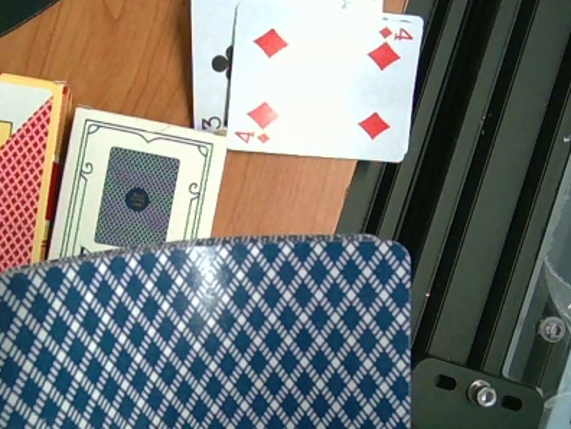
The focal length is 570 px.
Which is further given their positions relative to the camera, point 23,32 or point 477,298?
point 477,298

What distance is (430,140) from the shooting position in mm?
290

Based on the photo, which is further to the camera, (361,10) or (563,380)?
(563,380)

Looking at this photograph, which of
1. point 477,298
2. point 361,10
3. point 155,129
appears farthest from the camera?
point 477,298

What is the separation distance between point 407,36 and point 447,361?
0.495ft

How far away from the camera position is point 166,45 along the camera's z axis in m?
0.253

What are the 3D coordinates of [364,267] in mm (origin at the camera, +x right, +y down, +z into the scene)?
(10, 7, 74)

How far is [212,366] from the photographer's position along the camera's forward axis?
0.065 metres

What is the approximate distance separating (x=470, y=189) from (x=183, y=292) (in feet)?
0.807

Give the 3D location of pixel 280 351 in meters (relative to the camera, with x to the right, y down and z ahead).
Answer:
(-0.001, 0.017, 0.069)

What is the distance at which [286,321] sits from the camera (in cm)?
7.0

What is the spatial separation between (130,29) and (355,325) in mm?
216

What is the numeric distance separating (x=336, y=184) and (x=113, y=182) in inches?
4.03

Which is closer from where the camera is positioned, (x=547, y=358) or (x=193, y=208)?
(x=193, y=208)

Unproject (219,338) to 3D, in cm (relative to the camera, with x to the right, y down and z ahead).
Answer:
(-0.8, 1.5, 6.5)

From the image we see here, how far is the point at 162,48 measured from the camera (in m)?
0.253

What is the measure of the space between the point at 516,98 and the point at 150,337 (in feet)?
0.899

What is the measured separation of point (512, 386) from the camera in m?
0.277

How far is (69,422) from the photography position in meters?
0.055

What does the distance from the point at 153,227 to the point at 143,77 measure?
70 millimetres

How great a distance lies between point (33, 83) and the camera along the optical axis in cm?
22.0

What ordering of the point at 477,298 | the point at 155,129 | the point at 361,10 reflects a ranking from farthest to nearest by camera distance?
1. the point at 477,298
2. the point at 361,10
3. the point at 155,129

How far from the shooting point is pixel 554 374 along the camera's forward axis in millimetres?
290
